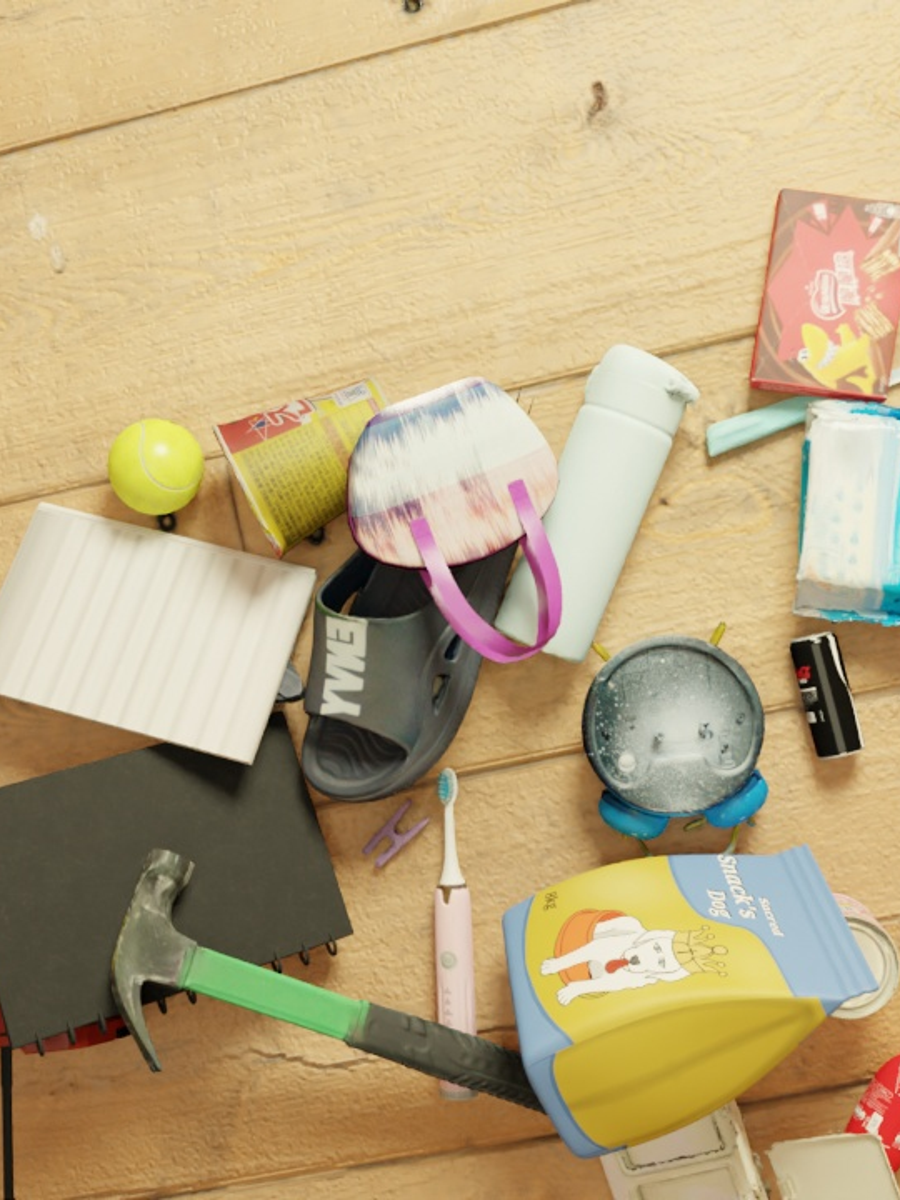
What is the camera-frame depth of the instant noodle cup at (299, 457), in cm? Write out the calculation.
Edge pixels: (227, 461), (383, 399)
Real size across the view ≈ 11.2 cm
Size in pixels = √((383 - 227)² + (461 - 399)²) = 168 px
Focal length ≈ 1530 px
Distance = focal length × real size / size in pixels = 1530 × 11.2 / 168 = 102.0 cm
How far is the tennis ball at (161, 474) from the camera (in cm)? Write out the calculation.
Edge pixels: (156, 418), (157, 517)
Real size across the view ≈ 6.8 cm
Size in pixels = √((157 - 156)² + (517 - 418)²) = 99 px
Distance = focal length × real size / size in pixels = 1530 × 6.8 / 99 = 105.1 cm
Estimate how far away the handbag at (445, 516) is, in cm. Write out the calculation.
Edge pixels: (484, 379), (484, 659)
Real size across the view ≈ 17.3 cm
Size in pixels = 659 - 379 = 280 px
Distance = focal length × real size / size in pixels = 1530 × 17.3 / 280 = 94.5 cm
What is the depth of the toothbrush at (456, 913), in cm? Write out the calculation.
Edge pixels: (448, 768), (458, 1099)
Real size across the view ≈ 22.5 cm
Size in pixels = √((458 - 448)² + (1099 - 768)²) = 331 px
Distance = focal length × real size / size in pixels = 1530 × 22.5 / 331 = 104.0 cm
